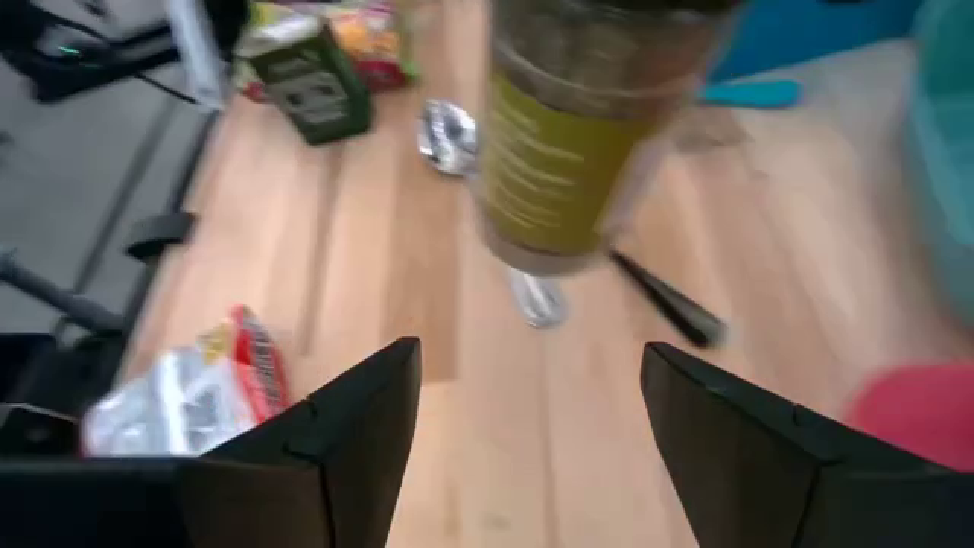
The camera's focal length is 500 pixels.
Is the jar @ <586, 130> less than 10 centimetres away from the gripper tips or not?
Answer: yes
